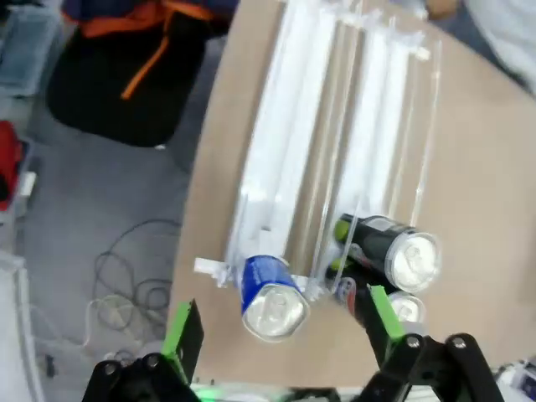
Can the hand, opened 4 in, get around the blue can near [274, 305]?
Yes

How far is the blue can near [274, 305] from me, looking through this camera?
Approx. 0.228 m

